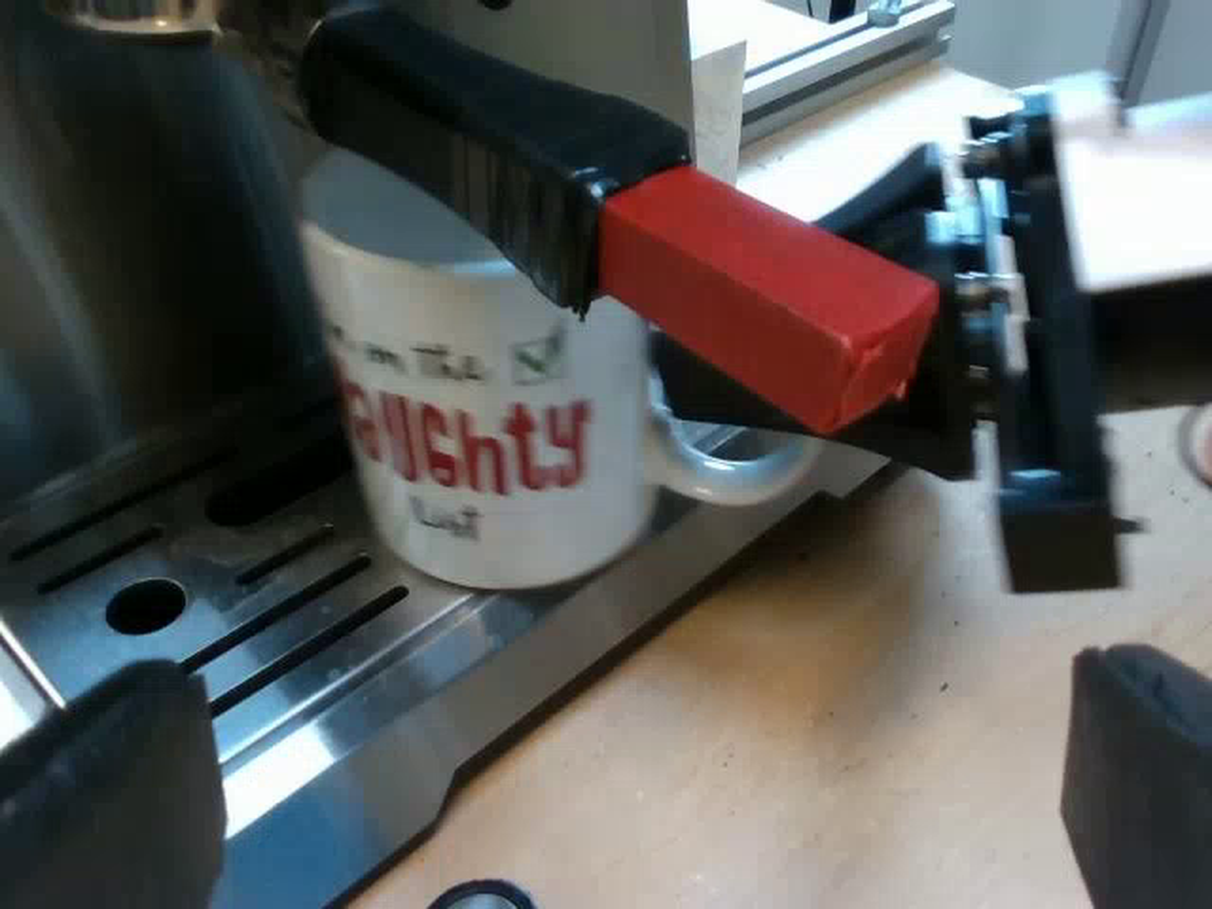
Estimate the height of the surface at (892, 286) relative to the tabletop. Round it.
Its height is 19 cm.
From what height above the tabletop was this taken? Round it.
The camera is at 28 cm.
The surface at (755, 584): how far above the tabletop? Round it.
Its height is 0 cm.
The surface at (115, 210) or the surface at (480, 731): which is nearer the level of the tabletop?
It's the surface at (480, 731).
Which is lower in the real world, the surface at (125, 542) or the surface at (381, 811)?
It's the surface at (381, 811).
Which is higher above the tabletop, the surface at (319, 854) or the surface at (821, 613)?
The surface at (319, 854) is higher.
